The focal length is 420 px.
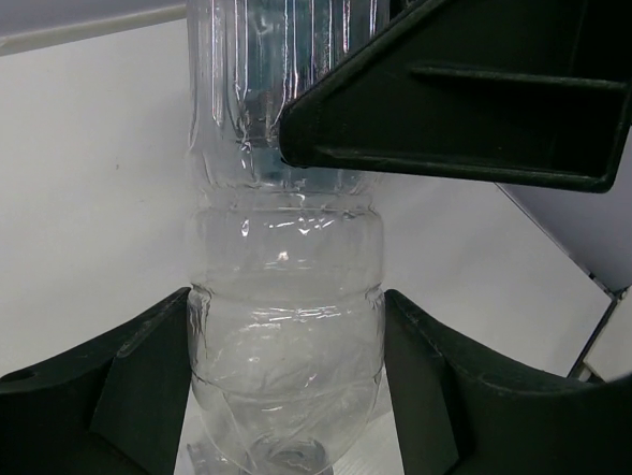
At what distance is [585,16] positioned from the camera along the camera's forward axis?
0.102m

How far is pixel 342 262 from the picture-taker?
0.140 meters

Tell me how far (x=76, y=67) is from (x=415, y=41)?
0.524 meters

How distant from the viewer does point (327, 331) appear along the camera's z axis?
141 mm

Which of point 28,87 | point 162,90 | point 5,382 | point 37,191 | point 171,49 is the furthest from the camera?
point 171,49

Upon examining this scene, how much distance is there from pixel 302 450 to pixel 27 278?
327 mm

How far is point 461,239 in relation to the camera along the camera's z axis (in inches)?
22.25

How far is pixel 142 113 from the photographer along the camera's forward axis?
19.32 inches

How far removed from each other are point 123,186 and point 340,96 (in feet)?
1.301

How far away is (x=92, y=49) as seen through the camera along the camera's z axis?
0.515m

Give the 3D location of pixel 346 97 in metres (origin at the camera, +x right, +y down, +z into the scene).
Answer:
(0.007, -0.032, 0.097)

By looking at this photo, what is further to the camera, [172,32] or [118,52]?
[172,32]

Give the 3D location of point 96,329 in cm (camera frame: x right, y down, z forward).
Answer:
(-19.1, 8.0, 35.6)

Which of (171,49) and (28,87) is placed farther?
(171,49)

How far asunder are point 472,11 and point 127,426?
0.395 feet

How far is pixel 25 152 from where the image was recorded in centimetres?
41.7

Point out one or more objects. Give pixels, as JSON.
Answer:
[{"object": "bottle", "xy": [283, 255]}]

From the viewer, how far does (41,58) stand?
0.482 m
